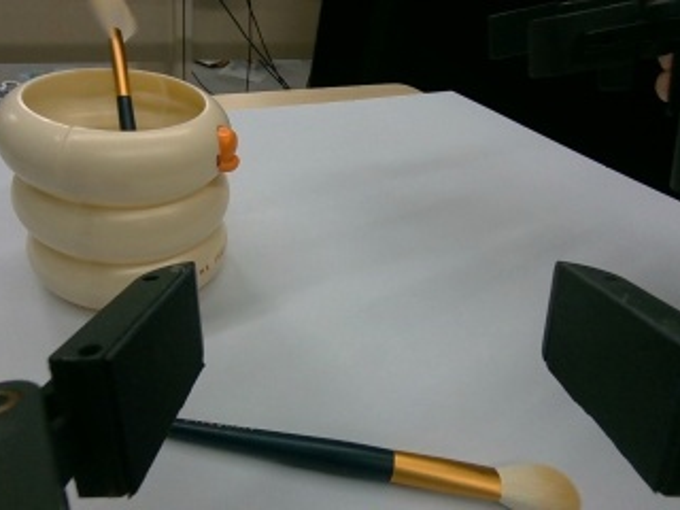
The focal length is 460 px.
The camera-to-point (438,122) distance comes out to 581mm.
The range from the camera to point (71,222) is 199mm.
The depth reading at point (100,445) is 64mm.
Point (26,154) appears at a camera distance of 185mm.
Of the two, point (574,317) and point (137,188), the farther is point (137,188).
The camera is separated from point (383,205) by 385mm.
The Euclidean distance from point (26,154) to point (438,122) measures 486mm.
